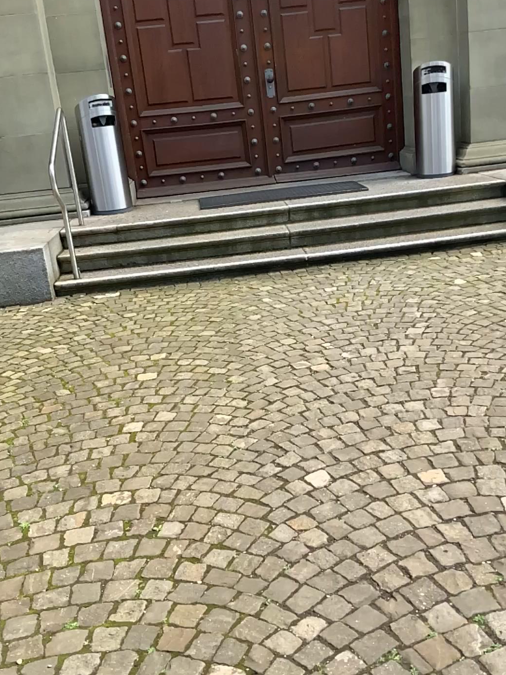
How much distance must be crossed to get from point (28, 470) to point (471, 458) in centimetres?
176

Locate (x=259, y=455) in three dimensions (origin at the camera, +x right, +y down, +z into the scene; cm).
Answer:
(2, 47, 311)

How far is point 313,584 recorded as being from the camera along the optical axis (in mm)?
2281

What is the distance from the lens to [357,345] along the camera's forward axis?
419cm

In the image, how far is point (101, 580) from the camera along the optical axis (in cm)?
243

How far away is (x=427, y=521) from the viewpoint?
2.51 meters

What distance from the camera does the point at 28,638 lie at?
2.21m

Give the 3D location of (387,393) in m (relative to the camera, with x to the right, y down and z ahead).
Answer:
(0.61, 0.25, 3.55)

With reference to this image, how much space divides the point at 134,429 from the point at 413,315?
6.21 feet

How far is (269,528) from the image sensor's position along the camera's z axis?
2589 mm

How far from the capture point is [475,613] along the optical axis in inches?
81.1

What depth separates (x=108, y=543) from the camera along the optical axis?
2.61 metres

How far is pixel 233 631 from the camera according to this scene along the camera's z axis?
213 cm

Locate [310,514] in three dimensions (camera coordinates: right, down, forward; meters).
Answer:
(0.19, 0.60, 2.64)
